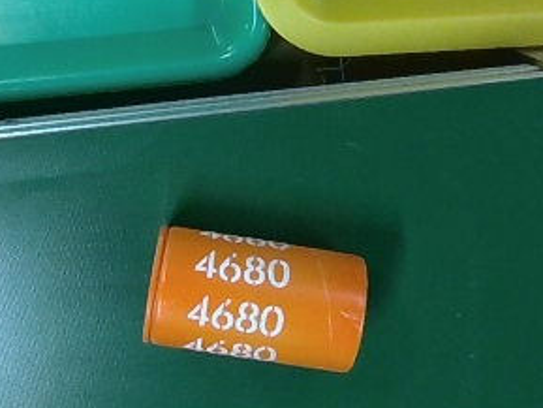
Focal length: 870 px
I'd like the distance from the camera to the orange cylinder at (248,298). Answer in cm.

32.7 cm

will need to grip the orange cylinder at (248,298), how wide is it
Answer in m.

0.045 m

